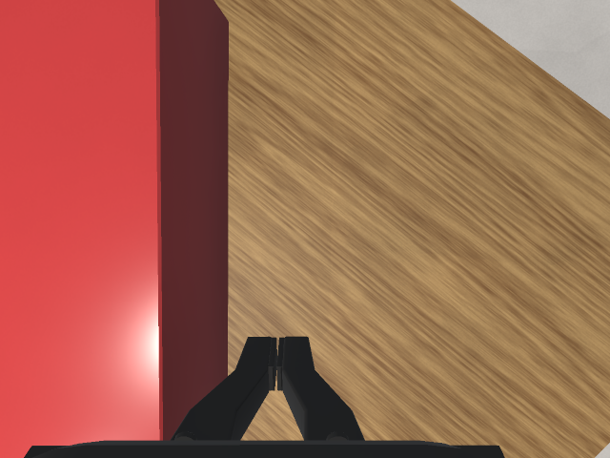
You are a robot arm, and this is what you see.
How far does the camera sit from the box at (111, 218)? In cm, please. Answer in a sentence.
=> The distance between the camera and the box at (111, 218) comes out to 12.6 centimetres.
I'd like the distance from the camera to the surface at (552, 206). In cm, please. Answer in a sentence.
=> The distance between the lens and the surface at (552, 206) is 17.6 centimetres.
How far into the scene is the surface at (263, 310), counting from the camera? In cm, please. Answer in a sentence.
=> In camera coordinates, the surface at (263, 310) has a depth of 19.4 centimetres.
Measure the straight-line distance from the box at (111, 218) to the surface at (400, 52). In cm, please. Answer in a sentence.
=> The surface at (400, 52) lies at a distance from the box at (111, 218) of about 13.7 centimetres.
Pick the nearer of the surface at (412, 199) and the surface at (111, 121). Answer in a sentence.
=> Weighing the surface at (412, 199) against the surface at (111, 121) for camera distance, the nearer is the surface at (111, 121).
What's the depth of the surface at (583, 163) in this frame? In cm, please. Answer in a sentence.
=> The surface at (583, 163) has a depth from the camera of 17.3 centimetres.
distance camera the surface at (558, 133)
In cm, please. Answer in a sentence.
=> The distance between the lens and the surface at (558, 133) is 17.4 centimetres.
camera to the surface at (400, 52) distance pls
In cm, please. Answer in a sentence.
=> Along the camera's viewing axis, the surface at (400, 52) is 17.9 centimetres out.
